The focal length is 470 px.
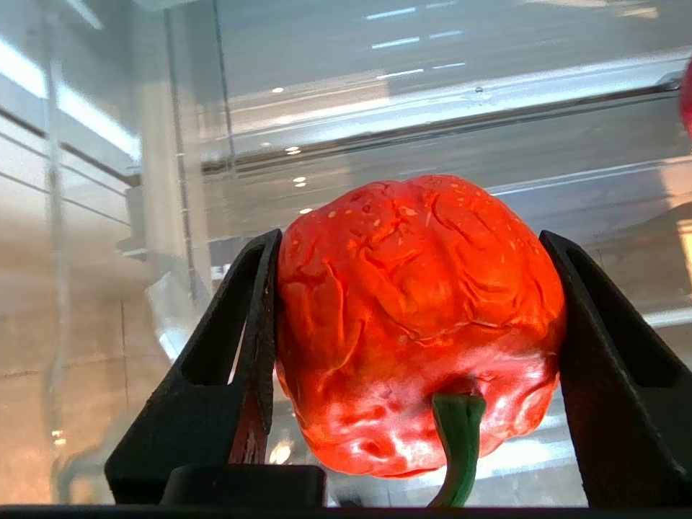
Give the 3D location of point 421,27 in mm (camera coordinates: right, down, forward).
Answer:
(57, -178, 357)

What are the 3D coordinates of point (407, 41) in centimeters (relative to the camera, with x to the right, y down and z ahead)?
(4.7, -16.9, 36.0)

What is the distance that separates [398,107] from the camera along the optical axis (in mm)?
370

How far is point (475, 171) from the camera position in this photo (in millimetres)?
399

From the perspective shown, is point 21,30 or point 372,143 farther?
point 372,143

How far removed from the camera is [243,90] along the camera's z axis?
0.372 metres

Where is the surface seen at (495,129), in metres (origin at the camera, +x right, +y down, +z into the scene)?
(0.130, -0.114, 0.403)

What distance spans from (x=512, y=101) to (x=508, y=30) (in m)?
0.053

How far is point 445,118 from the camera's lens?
0.386m

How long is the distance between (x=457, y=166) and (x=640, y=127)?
15.8 centimetres

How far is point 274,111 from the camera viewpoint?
0.376 meters

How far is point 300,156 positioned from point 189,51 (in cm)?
11.4

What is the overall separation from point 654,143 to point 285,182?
1.038ft

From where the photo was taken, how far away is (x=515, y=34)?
35.5 cm

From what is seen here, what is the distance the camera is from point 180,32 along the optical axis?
0.345 meters

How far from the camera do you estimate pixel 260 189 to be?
1.371ft

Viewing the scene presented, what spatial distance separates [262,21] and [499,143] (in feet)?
0.708

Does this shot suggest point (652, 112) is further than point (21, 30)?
Yes

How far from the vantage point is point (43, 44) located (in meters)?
0.274

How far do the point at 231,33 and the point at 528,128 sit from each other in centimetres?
25.6
